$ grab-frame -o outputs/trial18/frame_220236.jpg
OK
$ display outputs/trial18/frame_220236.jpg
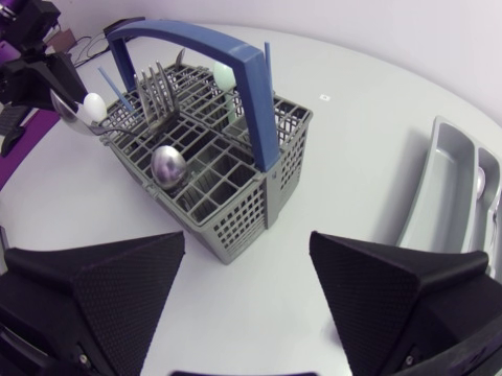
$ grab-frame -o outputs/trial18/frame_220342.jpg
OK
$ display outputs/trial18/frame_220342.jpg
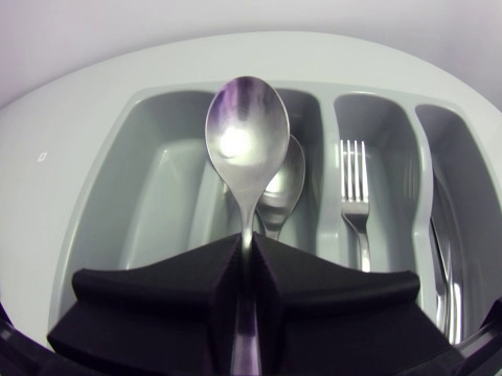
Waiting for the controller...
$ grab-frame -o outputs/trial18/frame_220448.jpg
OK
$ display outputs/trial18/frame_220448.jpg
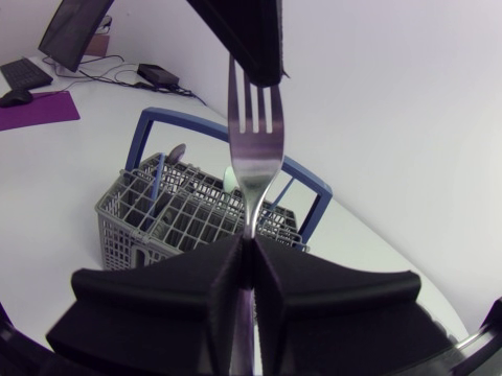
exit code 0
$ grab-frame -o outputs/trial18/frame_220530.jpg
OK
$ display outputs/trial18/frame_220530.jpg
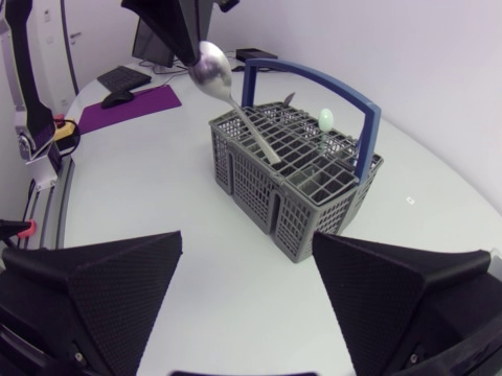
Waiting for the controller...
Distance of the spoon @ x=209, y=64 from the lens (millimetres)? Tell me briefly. I'd say 126 mm.
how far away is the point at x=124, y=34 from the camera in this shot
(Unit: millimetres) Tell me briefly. That's 1882 mm.
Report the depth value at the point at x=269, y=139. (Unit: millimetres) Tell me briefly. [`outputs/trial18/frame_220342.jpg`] Looks like 110 mm.
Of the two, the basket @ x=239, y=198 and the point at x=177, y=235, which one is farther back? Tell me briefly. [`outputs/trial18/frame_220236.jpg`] The basket @ x=239, y=198, by depth.
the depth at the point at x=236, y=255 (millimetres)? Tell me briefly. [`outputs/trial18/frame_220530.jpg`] Roughly 317 mm.
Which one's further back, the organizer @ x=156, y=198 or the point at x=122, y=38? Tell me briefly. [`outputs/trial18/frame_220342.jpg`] The point at x=122, y=38 sits farther back.
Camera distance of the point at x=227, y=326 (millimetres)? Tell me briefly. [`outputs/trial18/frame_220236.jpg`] 222 mm, roughly.
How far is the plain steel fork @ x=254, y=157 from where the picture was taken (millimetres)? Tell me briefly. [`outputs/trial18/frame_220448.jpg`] 106 mm, roughly.
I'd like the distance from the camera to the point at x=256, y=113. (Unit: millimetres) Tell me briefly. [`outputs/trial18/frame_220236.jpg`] I'd say 129 mm.
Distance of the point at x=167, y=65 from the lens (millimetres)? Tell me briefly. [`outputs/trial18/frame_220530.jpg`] Maybe 808 mm.
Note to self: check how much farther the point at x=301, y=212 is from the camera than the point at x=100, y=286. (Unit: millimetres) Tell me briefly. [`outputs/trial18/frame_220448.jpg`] 550 mm more distance.
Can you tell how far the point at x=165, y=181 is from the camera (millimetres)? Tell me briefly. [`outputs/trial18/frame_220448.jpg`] Depth: 280 mm.
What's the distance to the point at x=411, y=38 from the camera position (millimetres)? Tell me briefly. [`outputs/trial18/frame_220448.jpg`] Its depth is about 462 mm.
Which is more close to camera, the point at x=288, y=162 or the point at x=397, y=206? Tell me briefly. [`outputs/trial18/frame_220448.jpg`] The point at x=288, y=162 is closer.
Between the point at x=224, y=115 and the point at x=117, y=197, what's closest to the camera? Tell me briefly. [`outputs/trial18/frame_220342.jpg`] The point at x=224, y=115.
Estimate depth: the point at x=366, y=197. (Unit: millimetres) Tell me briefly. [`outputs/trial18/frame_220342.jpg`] Looks like 154 mm.
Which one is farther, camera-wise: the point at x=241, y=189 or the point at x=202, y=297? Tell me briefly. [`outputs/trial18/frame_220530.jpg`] I'd go with the point at x=241, y=189.
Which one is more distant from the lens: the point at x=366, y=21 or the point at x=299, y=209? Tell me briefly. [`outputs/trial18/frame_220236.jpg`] the point at x=366, y=21
